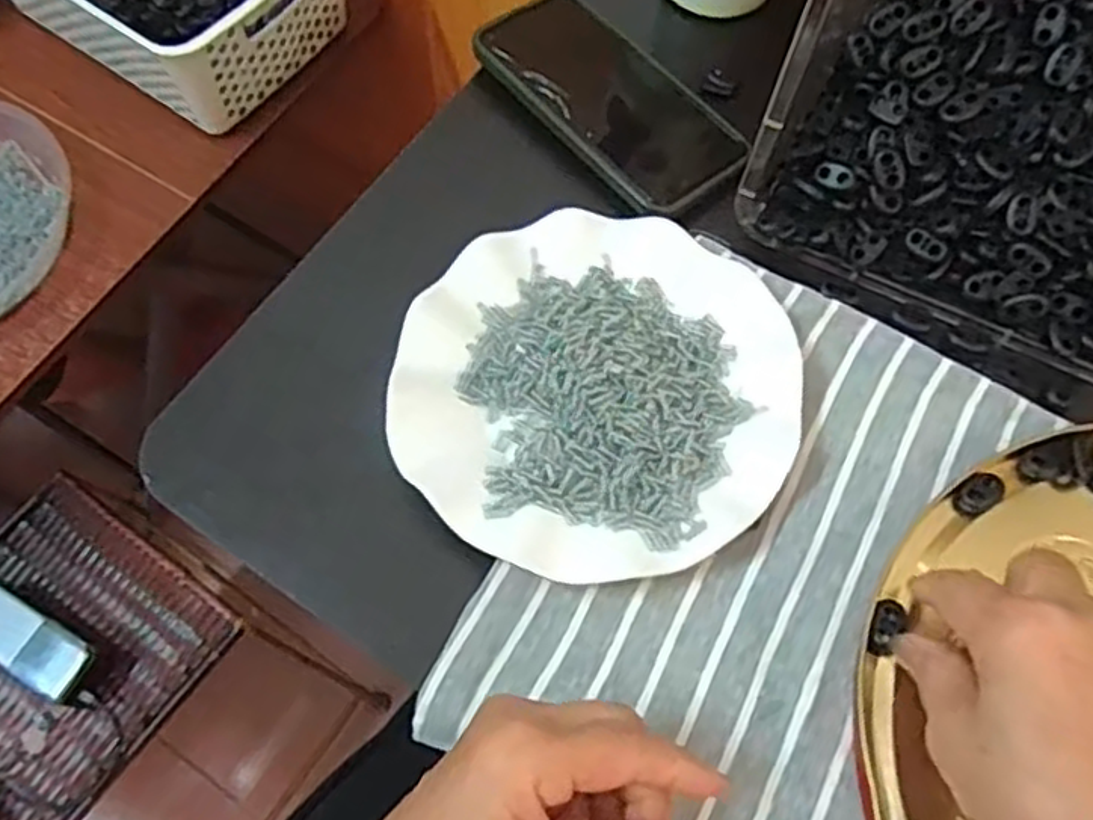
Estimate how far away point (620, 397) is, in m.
0.408
